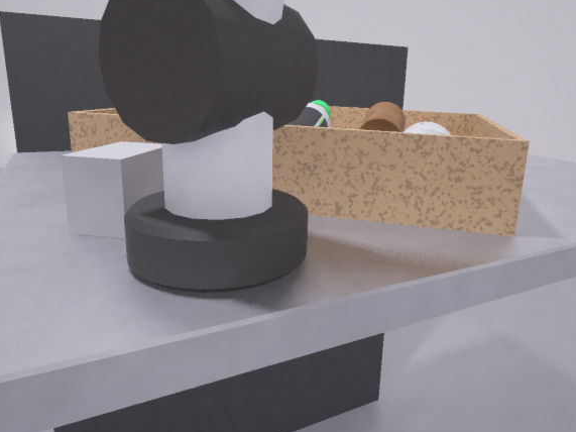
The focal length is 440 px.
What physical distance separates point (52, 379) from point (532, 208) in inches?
16.03

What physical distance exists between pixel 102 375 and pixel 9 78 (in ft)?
2.296

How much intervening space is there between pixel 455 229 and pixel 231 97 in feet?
0.726

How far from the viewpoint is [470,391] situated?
1.337 m

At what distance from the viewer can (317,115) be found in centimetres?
46.3

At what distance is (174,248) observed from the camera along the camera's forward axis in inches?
9.31

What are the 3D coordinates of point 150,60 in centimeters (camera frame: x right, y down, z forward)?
(-6.8, -7.8, 22.3)

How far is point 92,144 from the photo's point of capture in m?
0.425

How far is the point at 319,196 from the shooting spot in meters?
0.375

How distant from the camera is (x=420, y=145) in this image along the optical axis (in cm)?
33.9

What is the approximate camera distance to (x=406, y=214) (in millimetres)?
358

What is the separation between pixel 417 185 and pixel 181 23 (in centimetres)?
21.8

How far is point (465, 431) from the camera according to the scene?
46.76 inches

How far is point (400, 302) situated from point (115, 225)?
0.660ft

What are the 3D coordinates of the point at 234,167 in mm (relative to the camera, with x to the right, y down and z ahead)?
(-29, -27, 248)

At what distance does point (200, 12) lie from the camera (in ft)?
0.656

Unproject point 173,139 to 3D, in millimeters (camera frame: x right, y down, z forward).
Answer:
(-58, -39, 228)

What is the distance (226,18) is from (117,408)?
7.10 inches
